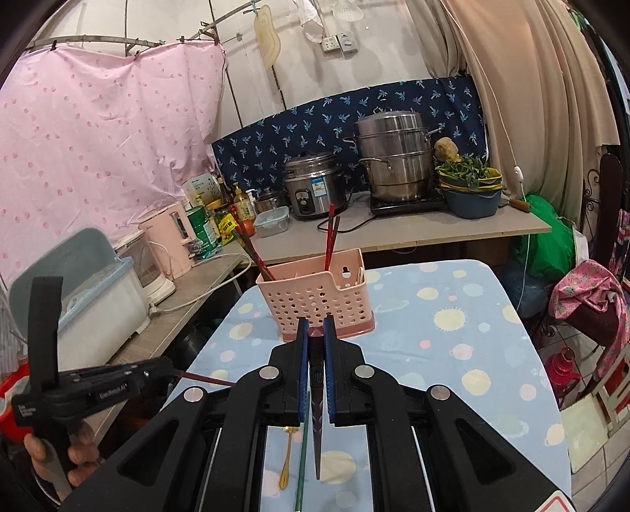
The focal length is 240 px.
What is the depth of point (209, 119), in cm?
109.3
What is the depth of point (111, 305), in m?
0.412
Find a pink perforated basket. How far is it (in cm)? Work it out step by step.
Pixel: (302, 290)
Edges: (270, 308), (367, 289)
Span in the image = √((367 − 270)² + (308 − 289)²) = 99 px
True span ≈ 17.9 cm
Distance = focal length × true span / span in the image = 240 × 17.9 / 99 = 43.4 cm
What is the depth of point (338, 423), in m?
0.064
